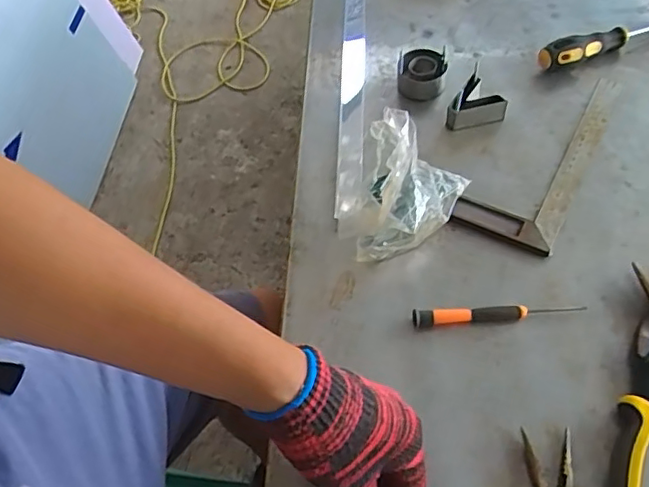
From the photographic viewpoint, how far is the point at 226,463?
1185mm

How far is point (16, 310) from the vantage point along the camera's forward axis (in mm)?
315

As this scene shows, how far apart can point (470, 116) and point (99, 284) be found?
0.419 metres

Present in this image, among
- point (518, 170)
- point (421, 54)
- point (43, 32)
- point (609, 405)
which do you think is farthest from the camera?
point (43, 32)

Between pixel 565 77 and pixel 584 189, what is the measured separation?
0.162 metres

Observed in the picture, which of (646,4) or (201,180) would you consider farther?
(201,180)

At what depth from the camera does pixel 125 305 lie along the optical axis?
1.050 feet

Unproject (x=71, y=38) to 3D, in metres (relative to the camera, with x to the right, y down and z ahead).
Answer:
(-0.667, -0.542, 1.565)

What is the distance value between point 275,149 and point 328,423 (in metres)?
1.358

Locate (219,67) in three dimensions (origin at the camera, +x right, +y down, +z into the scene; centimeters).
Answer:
(-32.9, -55.4, 184.0)

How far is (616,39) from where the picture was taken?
25.30 inches

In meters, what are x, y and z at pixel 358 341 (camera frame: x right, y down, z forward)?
(0.029, 0.084, 0.497)

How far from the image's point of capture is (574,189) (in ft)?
1.808

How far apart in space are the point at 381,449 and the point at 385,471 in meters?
0.031

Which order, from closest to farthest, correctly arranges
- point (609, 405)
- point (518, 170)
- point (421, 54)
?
point (609, 405) → point (518, 170) → point (421, 54)

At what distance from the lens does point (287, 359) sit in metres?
0.343

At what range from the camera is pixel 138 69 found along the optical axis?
185.3 centimetres

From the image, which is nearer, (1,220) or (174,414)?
(1,220)

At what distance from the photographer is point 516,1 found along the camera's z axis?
71.5cm

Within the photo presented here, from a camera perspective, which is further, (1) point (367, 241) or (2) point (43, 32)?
(2) point (43, 32)

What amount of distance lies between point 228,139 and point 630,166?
126.7 centimetres

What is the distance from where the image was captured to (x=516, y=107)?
0.620m

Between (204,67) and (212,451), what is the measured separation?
1192mm
